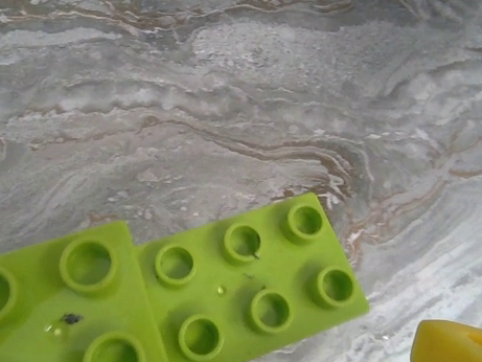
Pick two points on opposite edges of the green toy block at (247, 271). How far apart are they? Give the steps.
Actual span ≈ 2.8 cm
Edge pixels: (230, 219), (273, 349)
Apparent span = √((273 - 230)² + (349 - 219)²) = 137 px
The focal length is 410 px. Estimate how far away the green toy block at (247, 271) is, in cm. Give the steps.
Distance from the camera = focal length · actual span / apparent span = 410 · 2.8 / 137 = 8.4 cm
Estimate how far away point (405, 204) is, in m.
0.226
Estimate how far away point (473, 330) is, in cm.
8.3
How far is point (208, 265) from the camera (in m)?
0.087
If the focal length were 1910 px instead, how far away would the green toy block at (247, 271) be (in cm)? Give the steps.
Distance from the camera = focal length · actual span / apparent span = 1910 · 2.8 / 137 = 39.0 cm
